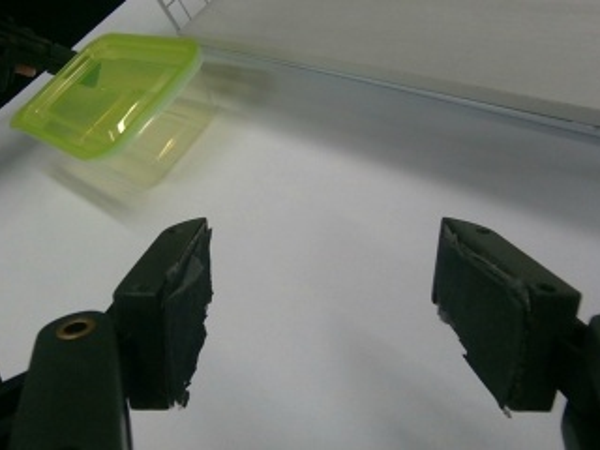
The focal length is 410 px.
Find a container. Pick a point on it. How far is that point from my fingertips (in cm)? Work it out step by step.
Where the fingertips would meet: pixel (320, 248), depth ≈ 11.2 cm
Container: pixel (107, 90), depth ≈ 30.0 cm
Ahead = object depth − fingertip depth = 30.0 − 11.2 = 18.8 cm
Right of the fingertips ≈ -14.2 cm
Down from the fingertips ≈ -10.5 cm
Total distance = √(ahead² + right² + down²) = √(18.8² + (-14.2)² + (-10.5)²) = 25.8 cm
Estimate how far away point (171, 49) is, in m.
0.285
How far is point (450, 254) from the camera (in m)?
0.094
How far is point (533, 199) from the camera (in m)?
0.177
